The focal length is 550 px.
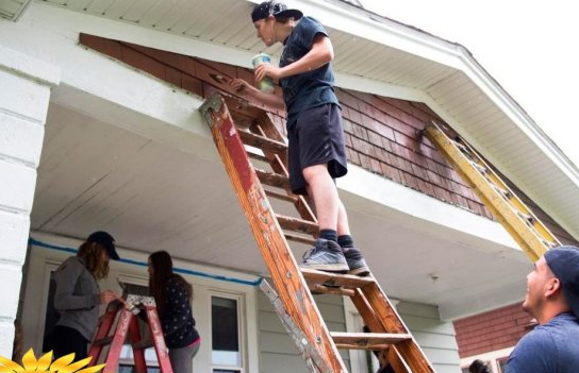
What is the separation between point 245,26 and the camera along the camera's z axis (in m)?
3.57

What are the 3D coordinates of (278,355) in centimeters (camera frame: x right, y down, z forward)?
(-11, 174, 568)

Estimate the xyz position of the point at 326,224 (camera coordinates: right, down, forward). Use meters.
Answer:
(0.17, 0.18, 2.54)

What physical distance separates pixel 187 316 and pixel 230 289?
4.92 feet

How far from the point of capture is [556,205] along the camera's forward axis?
23.4ft

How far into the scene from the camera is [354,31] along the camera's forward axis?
429cm

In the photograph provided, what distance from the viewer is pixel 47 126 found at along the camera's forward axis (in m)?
3.37

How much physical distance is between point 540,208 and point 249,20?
516cm

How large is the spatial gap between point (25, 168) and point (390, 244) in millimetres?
3967

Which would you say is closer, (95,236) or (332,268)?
(332,268)

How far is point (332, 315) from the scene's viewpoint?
644cm

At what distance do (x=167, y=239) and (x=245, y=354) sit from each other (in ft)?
4.63

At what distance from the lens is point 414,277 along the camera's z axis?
6666 millimetres

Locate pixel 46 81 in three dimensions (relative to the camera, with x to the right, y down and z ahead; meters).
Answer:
(-1.05, -0.46, 2.45)

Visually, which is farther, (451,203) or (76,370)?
(451,203)

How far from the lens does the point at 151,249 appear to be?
505 cm

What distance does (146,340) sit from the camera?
12.6 feet

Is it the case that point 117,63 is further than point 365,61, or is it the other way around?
point 365,61

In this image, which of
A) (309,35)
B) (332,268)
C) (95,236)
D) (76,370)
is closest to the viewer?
(76,370)

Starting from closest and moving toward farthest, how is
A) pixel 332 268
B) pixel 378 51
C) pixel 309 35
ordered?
pixel 332 268, pixel 309 35, pixel 378 51

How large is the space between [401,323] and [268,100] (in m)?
1.63

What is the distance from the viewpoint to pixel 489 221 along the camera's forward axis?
5498 mm

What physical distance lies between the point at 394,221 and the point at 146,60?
2447mm
